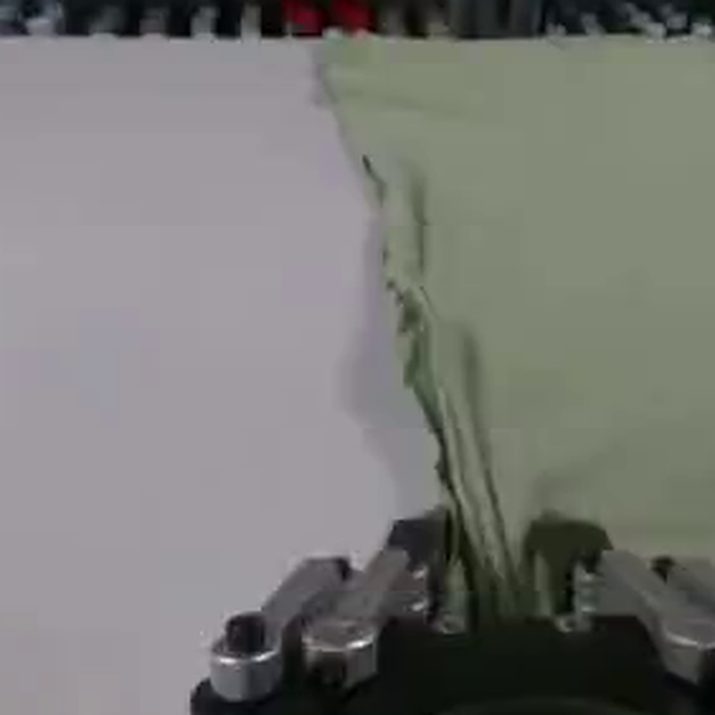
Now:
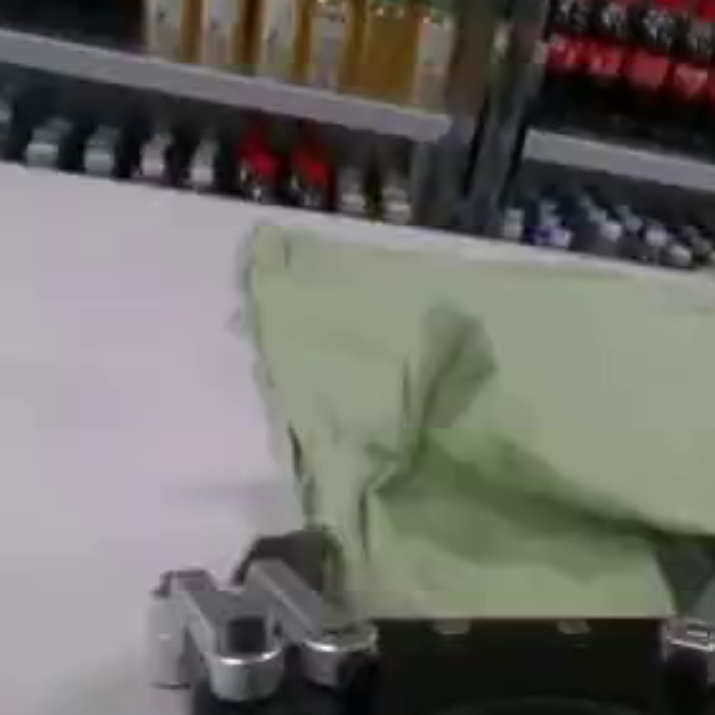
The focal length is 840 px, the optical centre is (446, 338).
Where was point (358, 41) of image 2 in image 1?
out of view
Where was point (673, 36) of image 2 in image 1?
out of view
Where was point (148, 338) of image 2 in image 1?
[249, 154]
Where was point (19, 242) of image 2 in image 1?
[128, 98]
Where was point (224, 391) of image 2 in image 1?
[317, 184]
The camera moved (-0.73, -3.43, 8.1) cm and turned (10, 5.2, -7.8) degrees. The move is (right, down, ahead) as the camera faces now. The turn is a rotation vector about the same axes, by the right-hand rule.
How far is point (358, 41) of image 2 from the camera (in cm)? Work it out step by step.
In image 1: out of view, so can't triangulate
Depth by eye ≈ 116.9 cm
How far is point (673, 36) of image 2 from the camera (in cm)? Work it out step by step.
In image 1: out of view, so can't triangulate
Depth by eye ≈ 125.3 cm
